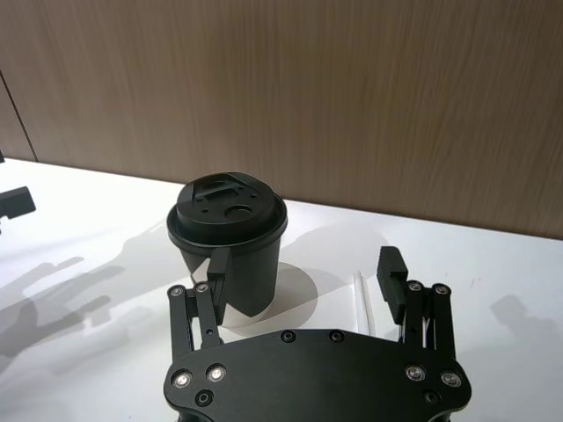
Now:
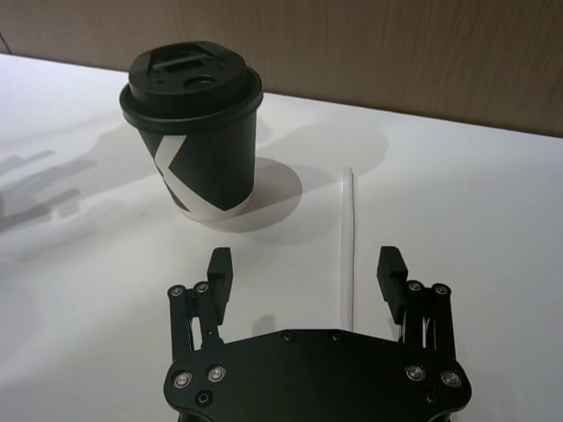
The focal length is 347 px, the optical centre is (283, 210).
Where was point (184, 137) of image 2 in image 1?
hidden
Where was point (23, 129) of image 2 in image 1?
[52, 235]
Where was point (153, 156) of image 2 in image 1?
[192, 272]
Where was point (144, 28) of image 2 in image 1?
[166, 144]
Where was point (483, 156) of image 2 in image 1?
[473, 254]
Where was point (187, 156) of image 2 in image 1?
hidden
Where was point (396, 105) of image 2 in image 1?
[391, 208]
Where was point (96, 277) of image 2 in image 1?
[131, 388]
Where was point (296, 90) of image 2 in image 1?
[301, 195]
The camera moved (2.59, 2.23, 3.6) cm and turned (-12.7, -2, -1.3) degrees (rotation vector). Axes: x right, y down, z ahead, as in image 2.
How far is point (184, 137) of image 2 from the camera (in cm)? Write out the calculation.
In image 1: hidden, so can't triangulate
Depth by eye ≈ 19.9 cm
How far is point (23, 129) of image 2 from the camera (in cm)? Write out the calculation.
In image 1: (52, 235)
Lens distortion: small
With the camera's turn undone = (52, 235) rotated by (12.7, 2, 1.3) degrees = (67, 153)
Parallax in x = 67 - 23 = 44 px
Pixels from centre = 67 - 283 = -216 px
Depth = (focal length · move right - pixels from centre · move ahead) / parallax = (347 · 2.59 - (-216) · 3.6) / 44 = (898.73 - (-777.6)) / 44 = 1676.33 / 44 = 38.1 cm
